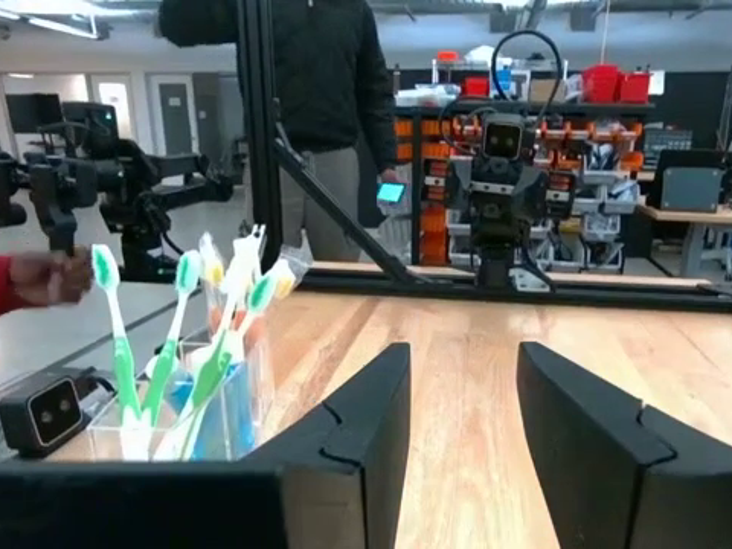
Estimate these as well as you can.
Question: I want to know how far the green toothbrush @ (102,260) is from the camera.
A) 13.3 inches
B) 23.5 inches
Answer: A

Question: Based on this wrist cam shot, is the green toothbrush @ (102,260) left of where the TCP is now?
A) Yes
B) No
Answer: A

